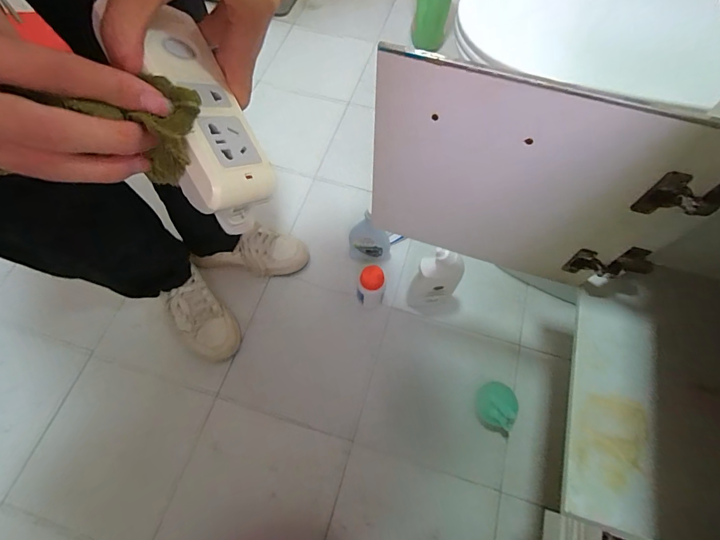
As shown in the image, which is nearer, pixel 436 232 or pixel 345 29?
pixel 436 232

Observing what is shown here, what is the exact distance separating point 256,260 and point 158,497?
51.2cm

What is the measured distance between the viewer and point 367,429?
2.651ft

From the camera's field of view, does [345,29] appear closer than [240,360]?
No

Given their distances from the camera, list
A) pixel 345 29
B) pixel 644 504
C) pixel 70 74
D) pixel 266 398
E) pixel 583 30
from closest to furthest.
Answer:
pixel 70 74
pixel 644 504
pixel 266 398
pixel 583 30
pixel 345 29

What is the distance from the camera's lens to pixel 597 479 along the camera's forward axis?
471 millimetres

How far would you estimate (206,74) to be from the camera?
9.61 inches

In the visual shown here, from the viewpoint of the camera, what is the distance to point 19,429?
0.81 metres

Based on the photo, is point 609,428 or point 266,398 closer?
point 609,428

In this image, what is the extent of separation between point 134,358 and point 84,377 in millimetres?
113

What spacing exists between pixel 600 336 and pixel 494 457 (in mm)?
375

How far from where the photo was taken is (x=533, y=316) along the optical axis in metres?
0.92

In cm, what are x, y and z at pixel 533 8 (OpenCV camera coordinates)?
(55.6, -83.9, 121.3)

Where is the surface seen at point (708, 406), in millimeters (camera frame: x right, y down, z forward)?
(504, 197, 546)

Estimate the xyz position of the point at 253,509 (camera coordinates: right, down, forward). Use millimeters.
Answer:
(-203, 458, 723)

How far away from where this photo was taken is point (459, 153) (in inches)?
22.42

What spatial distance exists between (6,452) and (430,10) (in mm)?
1597

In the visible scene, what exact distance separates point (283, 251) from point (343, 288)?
175 millimetres

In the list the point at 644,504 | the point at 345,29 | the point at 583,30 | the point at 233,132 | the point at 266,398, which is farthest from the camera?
the point at 345,29

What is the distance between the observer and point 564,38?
116.0 centimetres

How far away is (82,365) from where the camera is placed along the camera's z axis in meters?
0.86

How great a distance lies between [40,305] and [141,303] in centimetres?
24.3

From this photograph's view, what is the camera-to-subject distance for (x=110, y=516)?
0.74 meters
